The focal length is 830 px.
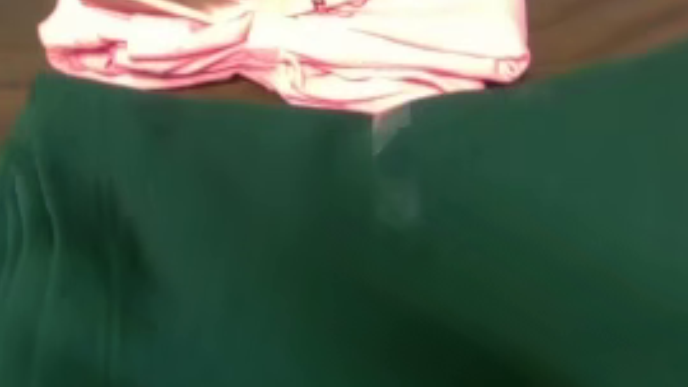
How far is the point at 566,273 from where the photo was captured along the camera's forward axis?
238 mm

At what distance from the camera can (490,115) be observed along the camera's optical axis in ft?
0.87

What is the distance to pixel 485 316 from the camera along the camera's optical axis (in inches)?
9.03

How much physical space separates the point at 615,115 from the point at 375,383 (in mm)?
110

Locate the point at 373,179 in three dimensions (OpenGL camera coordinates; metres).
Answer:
(0.007, 0.004, -0.253)

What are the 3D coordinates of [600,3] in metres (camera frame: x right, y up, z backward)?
(0.098, 0.076, -0.358)

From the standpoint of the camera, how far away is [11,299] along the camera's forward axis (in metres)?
0.20

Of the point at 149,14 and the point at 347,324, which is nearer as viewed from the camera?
the point at 347,324

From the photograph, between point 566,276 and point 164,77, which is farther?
point 164,77

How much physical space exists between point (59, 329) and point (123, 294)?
0.064ft

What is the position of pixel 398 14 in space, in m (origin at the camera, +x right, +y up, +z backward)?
(0.018, 0.064, -0.307)

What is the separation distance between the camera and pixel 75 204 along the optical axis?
218 millimetres

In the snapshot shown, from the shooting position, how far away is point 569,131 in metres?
0.26

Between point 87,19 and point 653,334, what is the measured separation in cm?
20.4

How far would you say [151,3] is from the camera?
292 millimetres

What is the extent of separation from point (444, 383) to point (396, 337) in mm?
16

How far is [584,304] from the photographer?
0.23m

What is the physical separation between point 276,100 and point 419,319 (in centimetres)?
11.6

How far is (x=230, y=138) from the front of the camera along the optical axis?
25.3cm

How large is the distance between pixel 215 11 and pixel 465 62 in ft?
0.29

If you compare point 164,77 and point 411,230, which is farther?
point 164,77
